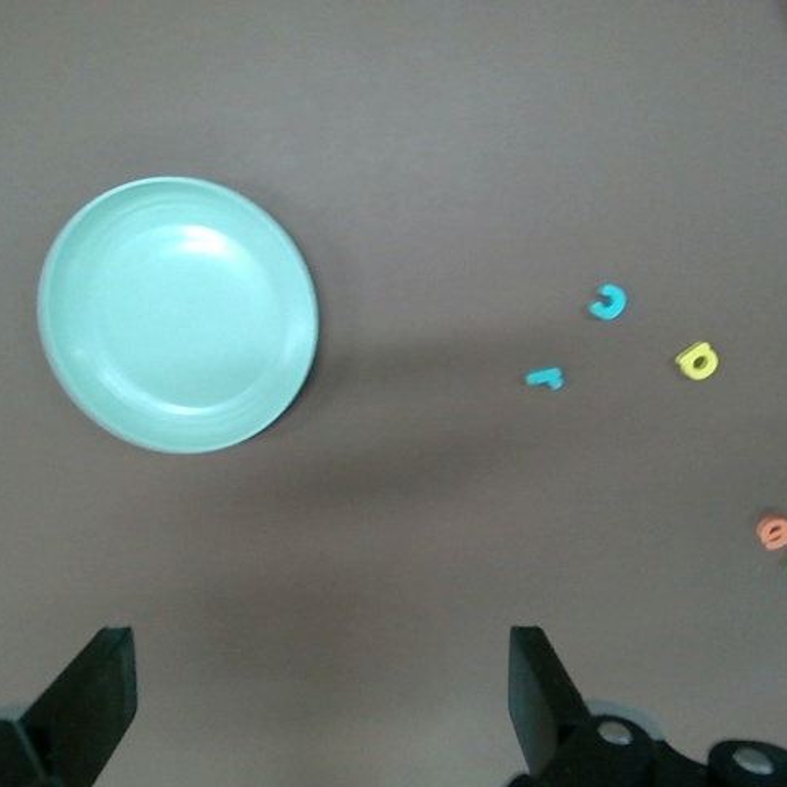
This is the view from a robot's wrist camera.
Relative to the gripper, the green plate at (177, 313) is on the left.
Measured along the approach axis, the fingertips are short of the green plate at (177, 313) by 31.6 cm.
